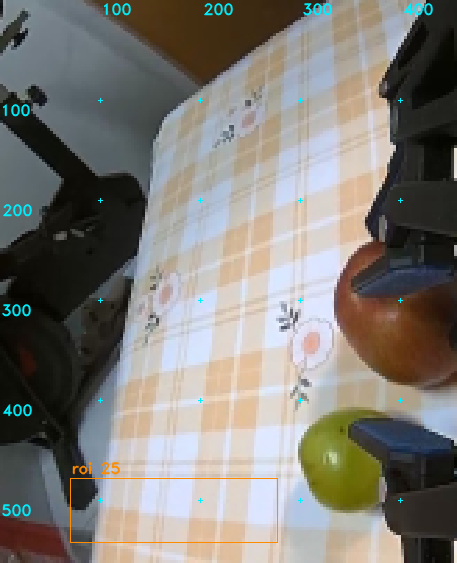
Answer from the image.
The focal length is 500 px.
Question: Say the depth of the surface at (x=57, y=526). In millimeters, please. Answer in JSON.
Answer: {"answer_mm": 906}

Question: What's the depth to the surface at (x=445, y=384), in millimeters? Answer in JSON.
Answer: {"answer_mm": 211}

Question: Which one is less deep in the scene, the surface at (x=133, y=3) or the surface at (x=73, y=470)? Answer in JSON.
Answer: {"answer": "surface at (x=133, y=3)"}

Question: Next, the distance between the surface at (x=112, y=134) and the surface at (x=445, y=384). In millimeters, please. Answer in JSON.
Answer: {"answer_mm": 1275}

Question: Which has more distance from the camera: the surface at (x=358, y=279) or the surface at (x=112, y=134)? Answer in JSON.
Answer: {"answer": "surface at (x=112, y=134)"}

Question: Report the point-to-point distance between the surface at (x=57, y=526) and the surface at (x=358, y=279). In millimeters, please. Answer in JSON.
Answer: {"answer_mm": 996}

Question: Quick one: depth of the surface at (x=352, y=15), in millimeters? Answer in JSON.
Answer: {"answer_mm": 394}

